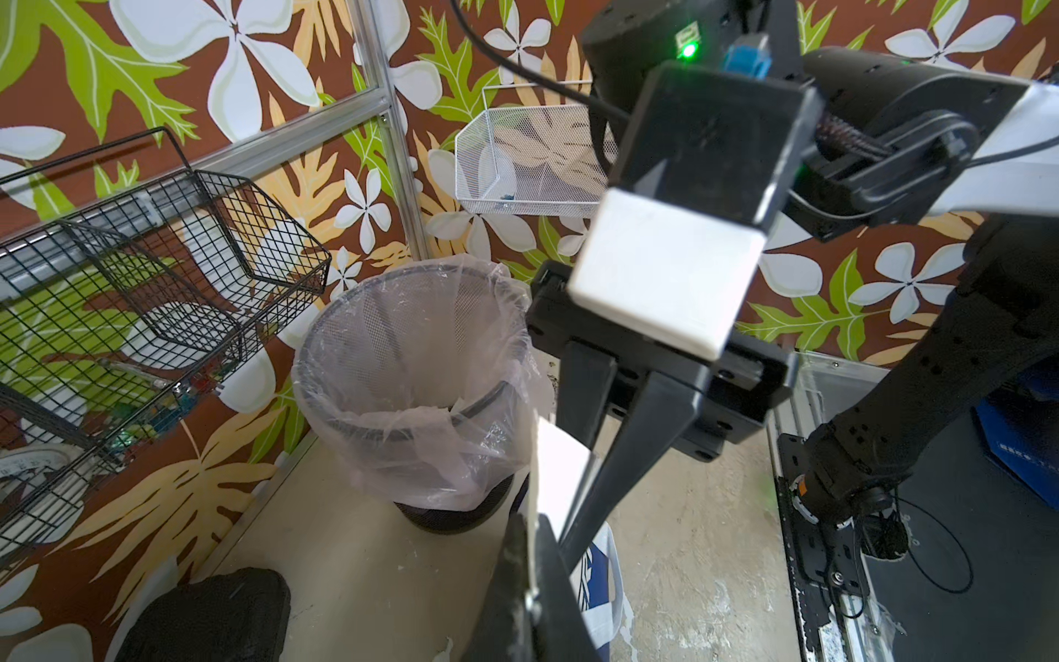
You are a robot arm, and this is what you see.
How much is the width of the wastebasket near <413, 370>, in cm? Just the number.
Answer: 20.1
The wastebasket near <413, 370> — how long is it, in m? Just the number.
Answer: 0.328
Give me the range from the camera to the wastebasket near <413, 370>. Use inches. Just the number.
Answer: 21.1
